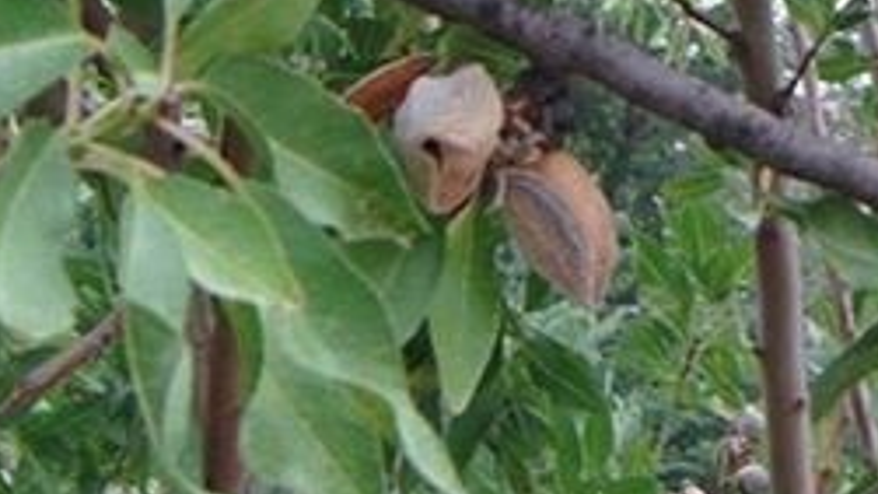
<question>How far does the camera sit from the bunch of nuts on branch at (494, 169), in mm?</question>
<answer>Roughly 892 mm.</answer>
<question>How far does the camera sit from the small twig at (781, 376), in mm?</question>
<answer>Roughly 1178 mm.</answer>
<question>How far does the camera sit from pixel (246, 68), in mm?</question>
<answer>Roughly 726 mm.</answer>
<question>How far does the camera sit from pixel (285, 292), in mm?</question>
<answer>Roughly 691 mm.</answer>
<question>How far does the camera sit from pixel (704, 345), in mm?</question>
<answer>Roughly 1450 mm.</answer>
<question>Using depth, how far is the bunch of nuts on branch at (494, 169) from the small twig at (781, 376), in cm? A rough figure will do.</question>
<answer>roughly 31 cm</answer>
